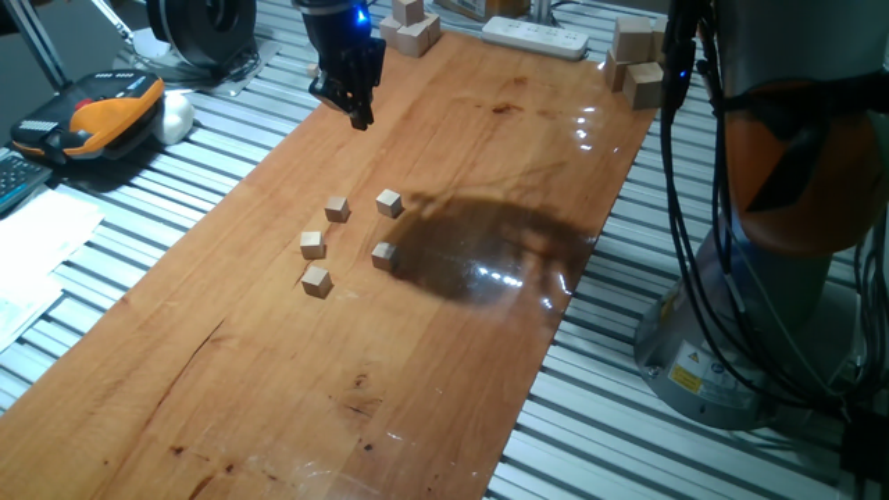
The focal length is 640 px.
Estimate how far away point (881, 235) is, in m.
0.49
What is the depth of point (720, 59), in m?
0.51
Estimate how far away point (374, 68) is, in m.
0.81
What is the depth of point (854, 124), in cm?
45.5
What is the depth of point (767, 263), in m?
0.54
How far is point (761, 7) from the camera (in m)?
0.46
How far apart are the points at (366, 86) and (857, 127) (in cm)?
53.5
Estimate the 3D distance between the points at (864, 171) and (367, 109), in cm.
55.2
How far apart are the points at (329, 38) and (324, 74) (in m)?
0.05
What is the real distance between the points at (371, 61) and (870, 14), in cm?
53.8
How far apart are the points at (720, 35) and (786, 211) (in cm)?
14.8
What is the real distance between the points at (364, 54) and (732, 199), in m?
0.45
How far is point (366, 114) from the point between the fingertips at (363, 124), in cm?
2.2
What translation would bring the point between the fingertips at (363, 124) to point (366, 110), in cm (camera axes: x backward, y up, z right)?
2.0, 1.4, 0.6
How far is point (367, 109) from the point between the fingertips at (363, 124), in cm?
2.7
